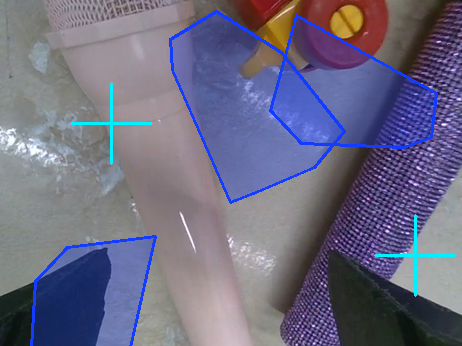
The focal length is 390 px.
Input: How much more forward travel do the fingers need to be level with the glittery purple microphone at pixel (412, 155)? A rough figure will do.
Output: 4 cm
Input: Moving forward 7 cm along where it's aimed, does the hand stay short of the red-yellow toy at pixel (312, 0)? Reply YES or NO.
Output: NO
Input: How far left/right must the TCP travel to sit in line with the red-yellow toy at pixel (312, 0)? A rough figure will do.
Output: 3 cm to the right
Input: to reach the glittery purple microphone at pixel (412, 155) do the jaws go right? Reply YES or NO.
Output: YES
